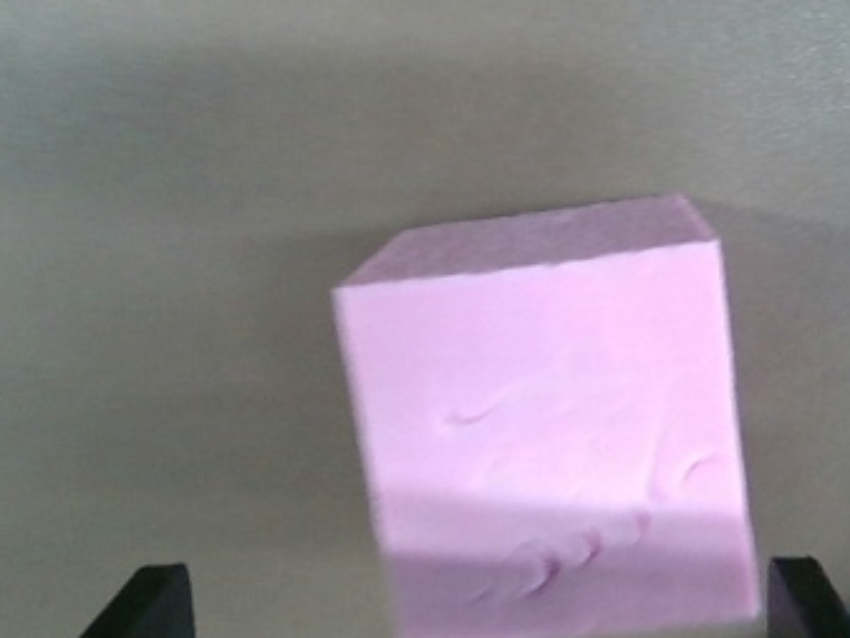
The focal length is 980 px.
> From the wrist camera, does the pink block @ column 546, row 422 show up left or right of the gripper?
right
